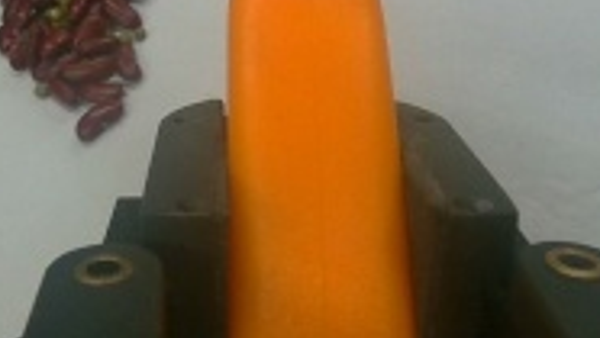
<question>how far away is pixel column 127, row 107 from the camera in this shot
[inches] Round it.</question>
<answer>9</answer>
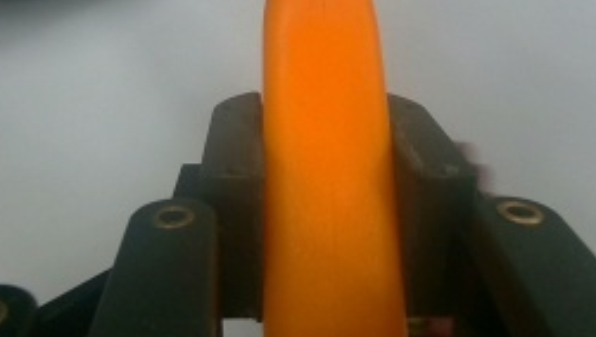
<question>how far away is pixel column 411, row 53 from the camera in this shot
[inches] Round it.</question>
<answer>8</answer>
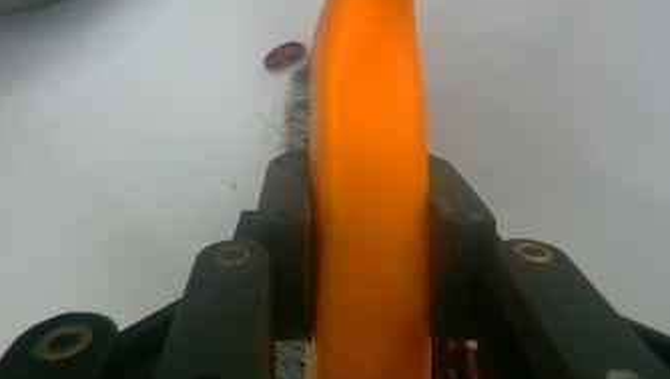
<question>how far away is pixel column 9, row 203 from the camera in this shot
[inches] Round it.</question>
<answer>7</answer>
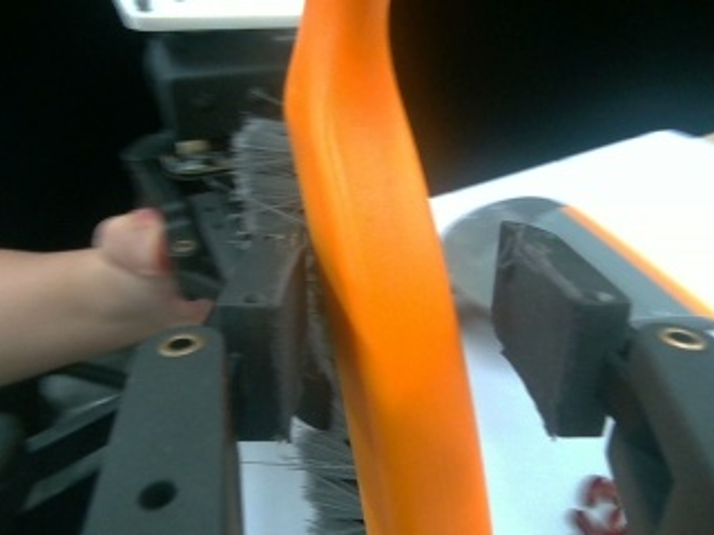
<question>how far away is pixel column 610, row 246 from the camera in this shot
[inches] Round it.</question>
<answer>14</answer>
